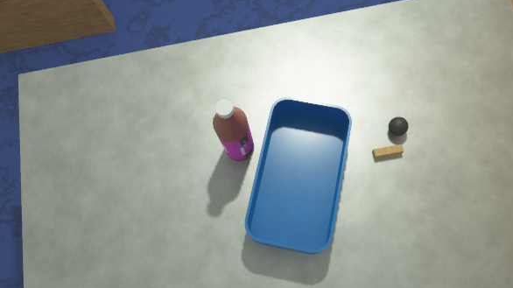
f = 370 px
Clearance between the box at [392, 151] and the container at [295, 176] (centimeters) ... 6.1
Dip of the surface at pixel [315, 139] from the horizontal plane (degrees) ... 0
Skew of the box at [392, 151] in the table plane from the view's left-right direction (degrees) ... 9
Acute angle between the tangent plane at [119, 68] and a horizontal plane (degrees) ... 0
